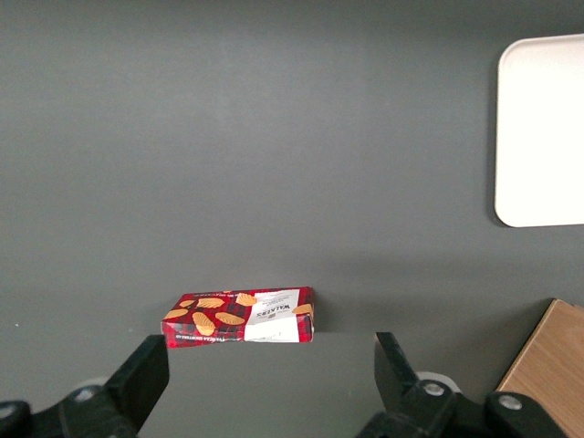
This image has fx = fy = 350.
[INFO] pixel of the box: <242, 317>
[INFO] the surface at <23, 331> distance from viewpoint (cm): 61.2
